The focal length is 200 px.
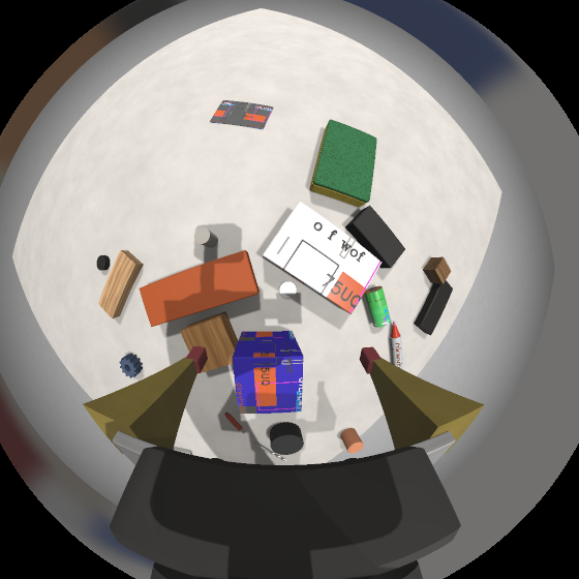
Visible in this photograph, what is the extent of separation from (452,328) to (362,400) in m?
1.440

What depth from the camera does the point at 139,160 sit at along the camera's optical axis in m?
0.209

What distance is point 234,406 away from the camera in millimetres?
261

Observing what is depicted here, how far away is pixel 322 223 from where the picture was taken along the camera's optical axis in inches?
8.15

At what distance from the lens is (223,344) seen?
219mm

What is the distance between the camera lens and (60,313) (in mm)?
207

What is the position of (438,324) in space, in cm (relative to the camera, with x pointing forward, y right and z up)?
(29.1, 26.5, -6.1)

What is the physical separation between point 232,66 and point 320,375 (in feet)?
1.848

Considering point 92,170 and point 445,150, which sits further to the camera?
point 445,150

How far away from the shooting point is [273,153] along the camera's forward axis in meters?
0.235

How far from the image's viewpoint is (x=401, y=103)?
246 mm

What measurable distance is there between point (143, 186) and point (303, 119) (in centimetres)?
25.8

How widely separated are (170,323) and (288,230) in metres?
0.195

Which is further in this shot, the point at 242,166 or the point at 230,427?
the point at 230,427

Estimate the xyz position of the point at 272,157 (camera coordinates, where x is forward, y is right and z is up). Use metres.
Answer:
(0.235, -0.023, 0.178)

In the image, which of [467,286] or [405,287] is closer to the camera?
[405,287]

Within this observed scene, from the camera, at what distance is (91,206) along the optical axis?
0.666ft
